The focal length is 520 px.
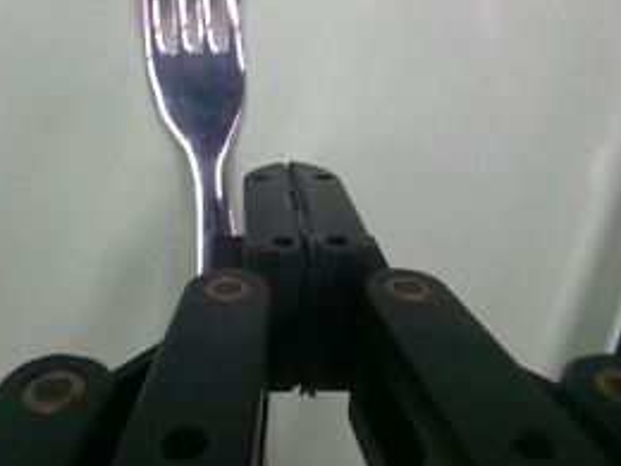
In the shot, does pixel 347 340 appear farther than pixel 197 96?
No

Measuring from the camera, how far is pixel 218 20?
5.15 inches

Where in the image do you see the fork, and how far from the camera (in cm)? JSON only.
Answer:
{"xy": [194, 75], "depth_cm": 12.8}

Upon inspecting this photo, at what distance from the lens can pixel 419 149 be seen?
148 mm

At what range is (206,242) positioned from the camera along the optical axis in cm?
12.9

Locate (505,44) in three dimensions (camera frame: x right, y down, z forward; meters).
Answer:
(0.056, -0.055, 0.156)

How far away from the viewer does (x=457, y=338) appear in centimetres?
6.8

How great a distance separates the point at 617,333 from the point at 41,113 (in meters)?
0.162

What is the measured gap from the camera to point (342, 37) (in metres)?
0.141

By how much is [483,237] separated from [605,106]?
0.057 meters

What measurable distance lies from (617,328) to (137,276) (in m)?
0.130

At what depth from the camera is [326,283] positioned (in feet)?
0.259

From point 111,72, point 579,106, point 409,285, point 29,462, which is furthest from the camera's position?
point 579,106

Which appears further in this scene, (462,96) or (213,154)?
(462,96)

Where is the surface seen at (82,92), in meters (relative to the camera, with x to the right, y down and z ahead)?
(-0.056, -0.034, 0.120)

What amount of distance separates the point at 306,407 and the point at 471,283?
5.8cm

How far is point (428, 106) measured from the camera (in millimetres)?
149

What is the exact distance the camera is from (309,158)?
13.8 cm
